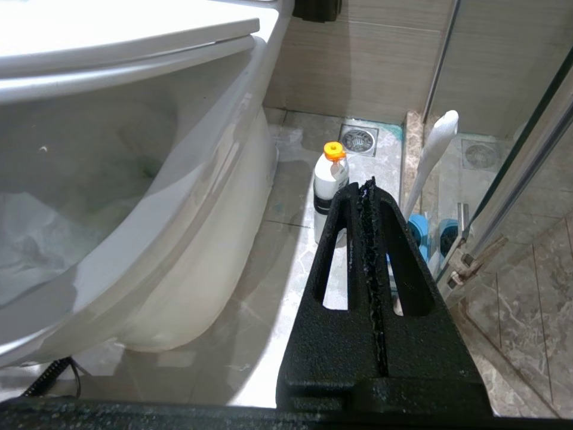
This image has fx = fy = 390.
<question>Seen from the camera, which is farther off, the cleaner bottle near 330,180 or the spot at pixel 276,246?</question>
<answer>The spot at pixel 276,246.</answer>
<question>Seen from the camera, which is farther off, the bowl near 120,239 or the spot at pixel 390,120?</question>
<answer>The spot at pixel 390,120.</answer>
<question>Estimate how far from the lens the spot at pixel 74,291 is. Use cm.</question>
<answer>35.6 cm.</answer>
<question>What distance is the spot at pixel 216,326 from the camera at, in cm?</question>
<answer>Estimated at 75.0 cm.</answer>
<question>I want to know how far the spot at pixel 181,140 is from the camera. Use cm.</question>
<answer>Roughly 46.5 cm from the viewpoint.</answer>
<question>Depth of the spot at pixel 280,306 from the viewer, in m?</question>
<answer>Approximately 0.760 m.</answer>
